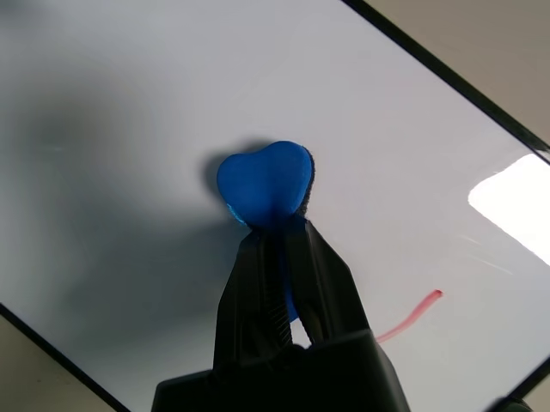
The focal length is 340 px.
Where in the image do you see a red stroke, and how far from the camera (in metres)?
(412, 316), 0.168 metres

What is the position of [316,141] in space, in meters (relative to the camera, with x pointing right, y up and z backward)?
(0.022, 0.031, -0.160)

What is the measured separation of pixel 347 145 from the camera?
0.522 ft

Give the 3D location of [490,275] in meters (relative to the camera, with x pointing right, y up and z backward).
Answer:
(0.106, -0.034, -0.162)

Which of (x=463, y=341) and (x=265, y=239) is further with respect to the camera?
(x=463, y=341)

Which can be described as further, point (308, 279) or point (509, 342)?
point (509, 342)

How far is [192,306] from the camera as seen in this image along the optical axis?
0.590 ft

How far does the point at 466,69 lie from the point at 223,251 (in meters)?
0.143

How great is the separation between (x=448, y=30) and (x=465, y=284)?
11.9cm

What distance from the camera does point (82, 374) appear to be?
0.629 feet

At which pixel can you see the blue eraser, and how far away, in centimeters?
(265,183), 13.3 centimeters

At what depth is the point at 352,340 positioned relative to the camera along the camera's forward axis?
2.55 inches

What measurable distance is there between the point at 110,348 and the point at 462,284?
0.190 meters

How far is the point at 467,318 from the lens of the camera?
6.52 inches

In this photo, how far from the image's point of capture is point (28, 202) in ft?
0.594

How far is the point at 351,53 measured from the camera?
0.154 meters

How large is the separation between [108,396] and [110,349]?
0.096ft

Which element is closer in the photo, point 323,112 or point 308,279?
point 308,279

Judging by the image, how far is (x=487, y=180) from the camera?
156 mm
